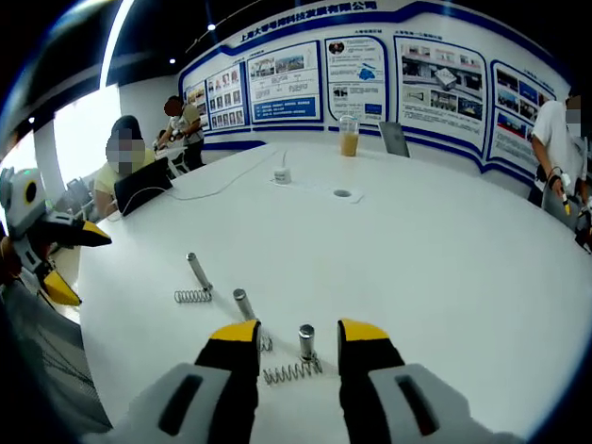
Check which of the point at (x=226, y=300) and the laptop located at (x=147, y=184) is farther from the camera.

the laptop located at (x=147, y=184)

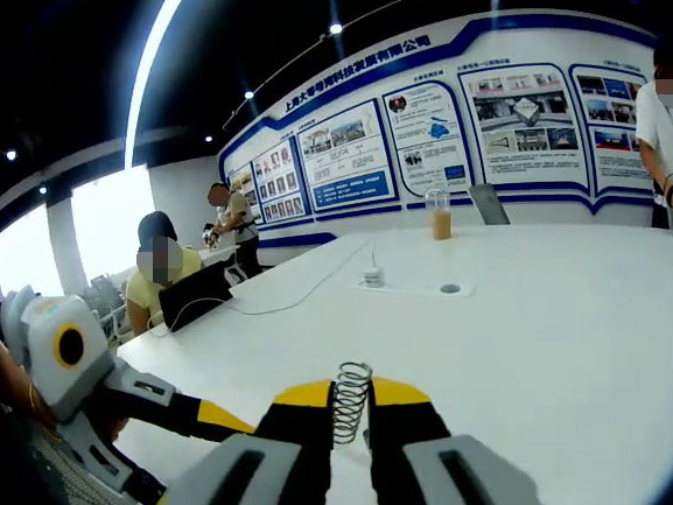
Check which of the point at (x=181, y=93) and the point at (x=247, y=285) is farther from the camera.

the point at (x=181, y=93)

